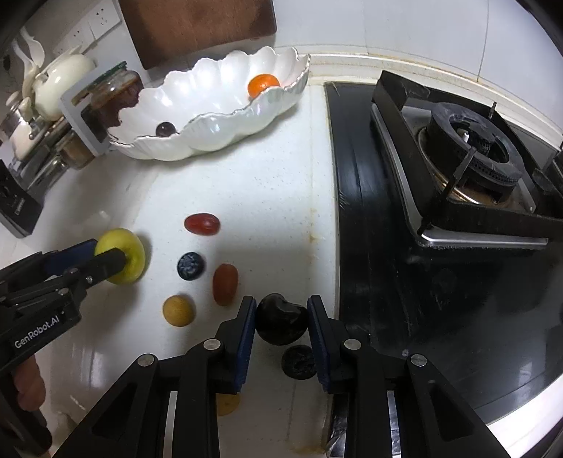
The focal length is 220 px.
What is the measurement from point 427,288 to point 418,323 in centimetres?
2.6

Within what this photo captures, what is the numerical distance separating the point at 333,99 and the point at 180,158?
0.215 metres

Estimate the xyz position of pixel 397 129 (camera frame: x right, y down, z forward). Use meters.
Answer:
(0.101, -0.088, 0.165)

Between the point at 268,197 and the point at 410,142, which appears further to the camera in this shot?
the point at 268,197

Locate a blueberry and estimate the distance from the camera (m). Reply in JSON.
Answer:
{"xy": [191, 266], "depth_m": 0.154}

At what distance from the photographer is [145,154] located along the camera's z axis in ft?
0.651

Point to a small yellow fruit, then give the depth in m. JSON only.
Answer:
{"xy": [179, 310], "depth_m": 0.132}

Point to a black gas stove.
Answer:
(460,165)

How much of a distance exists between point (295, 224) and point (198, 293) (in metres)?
0.091

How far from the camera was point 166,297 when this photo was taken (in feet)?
0.511

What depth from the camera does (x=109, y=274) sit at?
0.121 m

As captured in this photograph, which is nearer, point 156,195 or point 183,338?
point 183,338

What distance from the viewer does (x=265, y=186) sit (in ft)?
0.658

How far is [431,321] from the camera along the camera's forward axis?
0.373ft

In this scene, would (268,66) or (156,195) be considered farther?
(268,66)

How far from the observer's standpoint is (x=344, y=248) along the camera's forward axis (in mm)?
153

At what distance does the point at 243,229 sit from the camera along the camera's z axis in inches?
7.03

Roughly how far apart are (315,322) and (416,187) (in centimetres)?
11.5

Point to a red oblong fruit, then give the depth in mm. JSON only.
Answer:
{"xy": [202, 224], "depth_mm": 173}

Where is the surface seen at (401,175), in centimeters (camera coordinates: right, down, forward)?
(10.2, -4.6, 16.9)

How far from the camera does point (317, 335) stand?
0.084m
